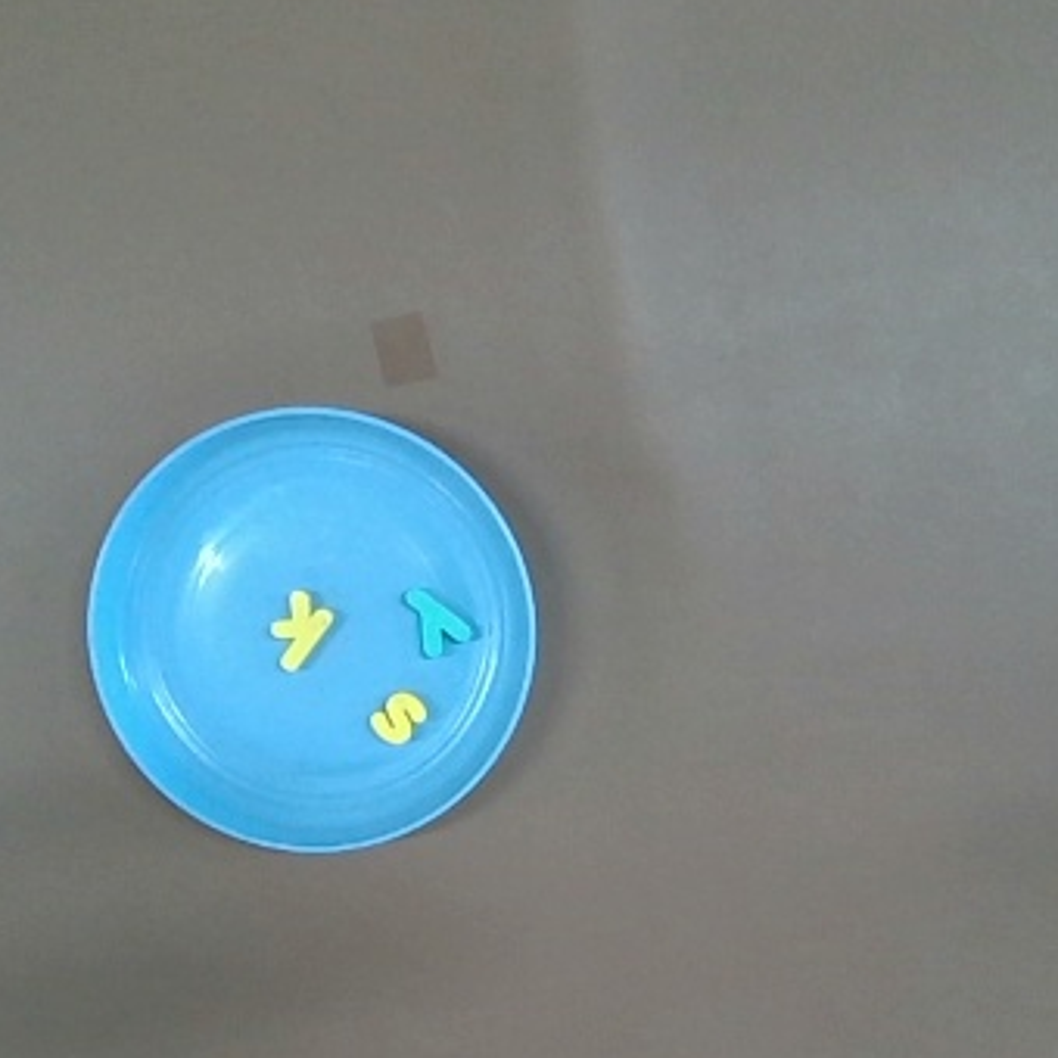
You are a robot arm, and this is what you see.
the blue plate at pixel (318, 502) width estimate: 196 mm.
the blue plate at pixel (318, 502) camera distance: 543 mm.
